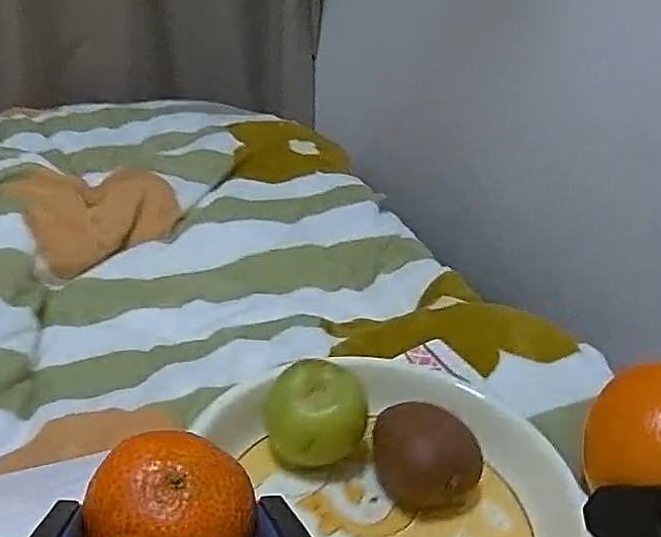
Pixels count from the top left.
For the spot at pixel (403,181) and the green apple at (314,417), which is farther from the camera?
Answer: The spot at pixel (403,181)
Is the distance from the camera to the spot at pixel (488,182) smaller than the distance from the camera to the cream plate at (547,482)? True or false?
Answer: False
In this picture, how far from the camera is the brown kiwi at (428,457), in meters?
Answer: 0.351 m
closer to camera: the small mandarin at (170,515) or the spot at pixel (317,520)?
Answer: The small mandarin at (170,515)
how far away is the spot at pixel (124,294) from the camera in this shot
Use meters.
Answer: 0.817 m
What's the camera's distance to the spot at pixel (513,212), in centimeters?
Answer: 103.6 cm
